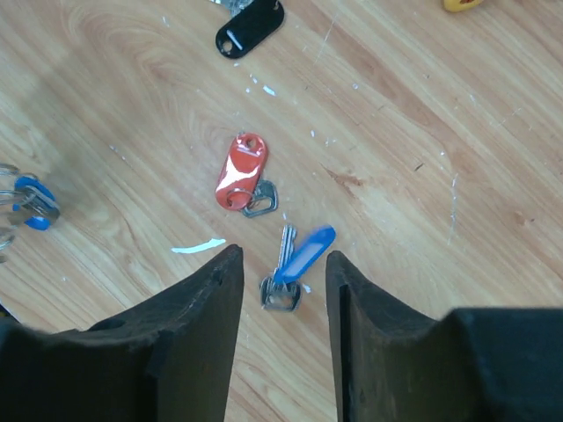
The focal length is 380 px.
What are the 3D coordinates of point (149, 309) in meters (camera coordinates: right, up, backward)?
(-0.030, -0.023, -0.089)

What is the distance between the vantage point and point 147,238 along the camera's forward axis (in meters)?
0.237

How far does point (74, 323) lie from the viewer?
23.8 centimetres

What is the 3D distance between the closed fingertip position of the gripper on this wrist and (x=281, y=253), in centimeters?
8.4

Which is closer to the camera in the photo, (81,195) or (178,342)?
(178,342)

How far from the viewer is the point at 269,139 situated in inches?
9.27

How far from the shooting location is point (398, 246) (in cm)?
23.1

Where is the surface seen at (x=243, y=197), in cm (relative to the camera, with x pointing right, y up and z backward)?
(-2.3, 0.8, -23.1)

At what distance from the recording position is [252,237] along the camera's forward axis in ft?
0.770

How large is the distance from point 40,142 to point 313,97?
0.173 metres

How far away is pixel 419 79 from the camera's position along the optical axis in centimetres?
23.3

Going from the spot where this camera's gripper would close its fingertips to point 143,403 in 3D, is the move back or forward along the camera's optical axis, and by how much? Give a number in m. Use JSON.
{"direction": "back", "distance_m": 0.086}

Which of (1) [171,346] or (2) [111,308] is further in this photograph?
(2) [111,308]

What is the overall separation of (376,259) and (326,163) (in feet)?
0.220

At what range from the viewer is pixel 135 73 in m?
0.239

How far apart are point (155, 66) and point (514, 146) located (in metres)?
0.231

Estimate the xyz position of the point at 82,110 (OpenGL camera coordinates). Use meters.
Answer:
(-0.124, 0.063, -0.240)

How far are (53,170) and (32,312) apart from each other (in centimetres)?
8.9

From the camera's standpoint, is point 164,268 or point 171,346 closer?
point 171,346

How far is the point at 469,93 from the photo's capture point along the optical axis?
0.759 feet

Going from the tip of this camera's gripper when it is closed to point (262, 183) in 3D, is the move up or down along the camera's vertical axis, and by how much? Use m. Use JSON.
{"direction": "up", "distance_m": 0.034}

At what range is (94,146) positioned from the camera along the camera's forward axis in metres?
0.239

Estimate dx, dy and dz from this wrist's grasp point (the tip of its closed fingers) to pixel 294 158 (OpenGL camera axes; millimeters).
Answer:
(7, 50, -85)

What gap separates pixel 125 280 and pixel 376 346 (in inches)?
8.24

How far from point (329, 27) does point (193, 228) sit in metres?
0.152
